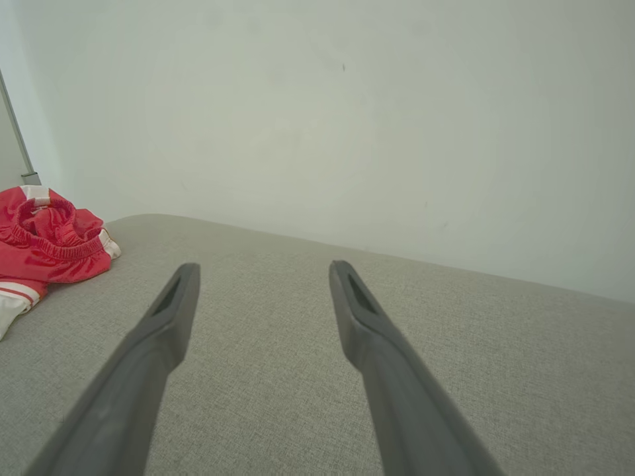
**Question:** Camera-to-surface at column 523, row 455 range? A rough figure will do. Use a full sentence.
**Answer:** From the look of it, the surface at column 523, row 455 is 198 millimetres from the camera.

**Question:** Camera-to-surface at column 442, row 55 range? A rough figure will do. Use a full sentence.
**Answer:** From the look of it, the surface at column 442, row 55 is 508 millimetres from the camera.

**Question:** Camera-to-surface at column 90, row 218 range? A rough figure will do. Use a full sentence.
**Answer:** From the look of it, the surface at column 90, row 218 is 445 millimetres from the camera.

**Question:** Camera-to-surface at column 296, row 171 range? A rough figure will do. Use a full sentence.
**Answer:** From the look of it, the surface at column 296, row 171 is 659 millimetres from the camera.

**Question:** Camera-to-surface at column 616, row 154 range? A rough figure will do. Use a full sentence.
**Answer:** From the look of it, the surface at column 616, row 154 is 467 millimetres from the camera.

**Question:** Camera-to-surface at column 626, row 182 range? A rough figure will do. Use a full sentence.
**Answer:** From the look of it, the surface at column 626, row 182 is 472 millimetres from the camera.

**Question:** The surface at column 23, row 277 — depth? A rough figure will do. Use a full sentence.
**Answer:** Along the camera's viewing axis, the surface at column 23, row 277 is 326 millimetres out.

